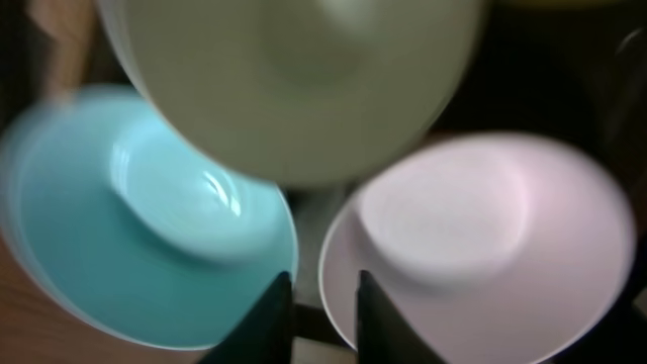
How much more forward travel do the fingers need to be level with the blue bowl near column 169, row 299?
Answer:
Approx. 0.061 metres.
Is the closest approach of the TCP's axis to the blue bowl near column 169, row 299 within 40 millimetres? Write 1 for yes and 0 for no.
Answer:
0
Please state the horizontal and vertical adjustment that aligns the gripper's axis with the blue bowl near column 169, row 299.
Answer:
Left by 0.082 metres / down by 0.060 metres.
